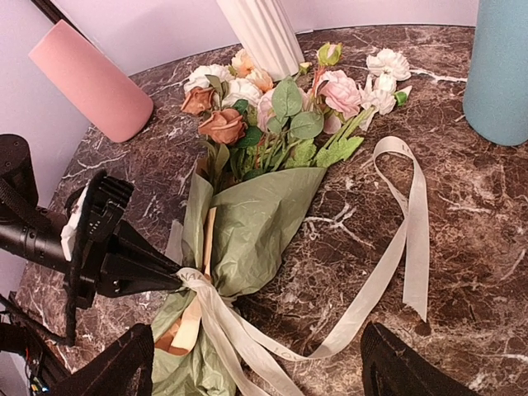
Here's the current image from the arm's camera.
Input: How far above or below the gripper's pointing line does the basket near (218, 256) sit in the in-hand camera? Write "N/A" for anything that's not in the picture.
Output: N/A
